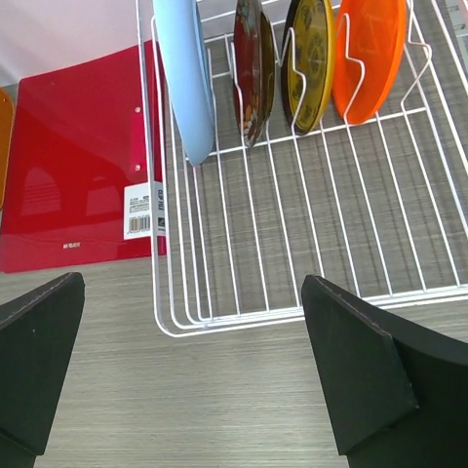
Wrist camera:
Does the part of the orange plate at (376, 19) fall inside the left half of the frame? No.
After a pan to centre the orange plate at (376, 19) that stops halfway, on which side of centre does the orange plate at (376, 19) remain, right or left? Right.
